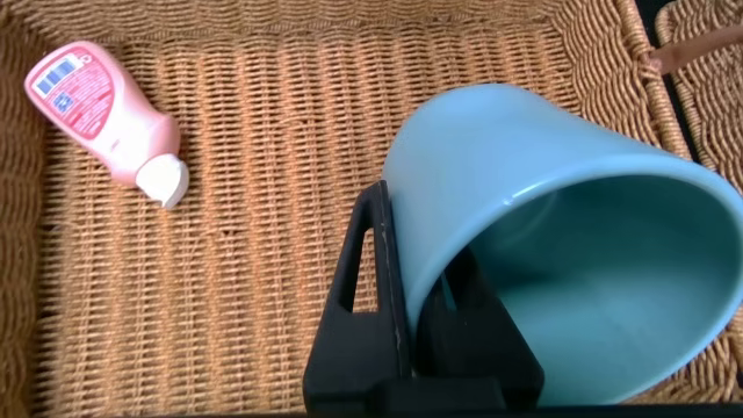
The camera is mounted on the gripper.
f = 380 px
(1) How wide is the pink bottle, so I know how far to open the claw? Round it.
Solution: About 5 cm
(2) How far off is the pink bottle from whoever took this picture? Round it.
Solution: About 23 cm
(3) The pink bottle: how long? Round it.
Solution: About 12 cm
